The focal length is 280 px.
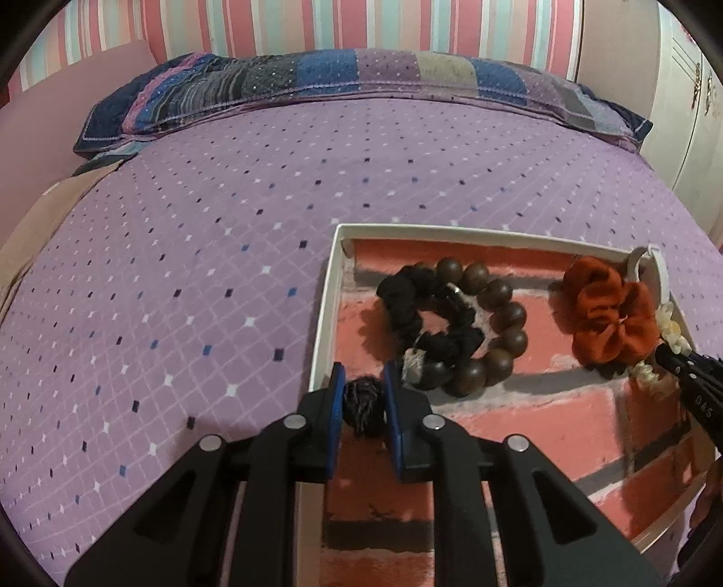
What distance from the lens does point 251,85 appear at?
0.561m

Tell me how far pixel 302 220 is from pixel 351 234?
0.080m

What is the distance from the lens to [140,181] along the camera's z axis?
37.2cm

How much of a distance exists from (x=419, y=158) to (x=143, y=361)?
0.369 meters

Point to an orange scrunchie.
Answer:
[606, 316]

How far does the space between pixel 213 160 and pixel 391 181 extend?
0.311 meters

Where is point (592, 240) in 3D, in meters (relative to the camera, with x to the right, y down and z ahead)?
(0.258, -0.063, 0.229)

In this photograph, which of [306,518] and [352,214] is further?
[352,214]

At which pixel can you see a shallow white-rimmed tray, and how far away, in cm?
(326, 289), 14.9 cm

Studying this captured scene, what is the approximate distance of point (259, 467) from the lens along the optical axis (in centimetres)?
5.5

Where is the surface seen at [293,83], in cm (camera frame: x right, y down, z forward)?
(-18.0, -56.4, 56.2)

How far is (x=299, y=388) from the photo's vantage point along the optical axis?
0.491ft

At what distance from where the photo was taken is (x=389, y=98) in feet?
1.879

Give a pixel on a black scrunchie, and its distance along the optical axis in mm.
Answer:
(407, 312), 137 mm

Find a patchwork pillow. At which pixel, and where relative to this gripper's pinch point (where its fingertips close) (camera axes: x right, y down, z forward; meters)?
(316, 77), offset (-0.118, -0.609, 0.426)

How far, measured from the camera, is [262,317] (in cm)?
18.1

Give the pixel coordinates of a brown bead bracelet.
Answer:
[504,334]

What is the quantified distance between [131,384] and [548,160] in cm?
62.5

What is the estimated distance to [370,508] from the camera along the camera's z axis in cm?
10.7

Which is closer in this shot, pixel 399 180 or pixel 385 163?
pixel 399 180

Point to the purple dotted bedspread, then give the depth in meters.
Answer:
(181, 271), 0.215 meters

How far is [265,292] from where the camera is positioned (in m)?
0.195

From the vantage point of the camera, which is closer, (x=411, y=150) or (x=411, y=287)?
(x=411, y=287)
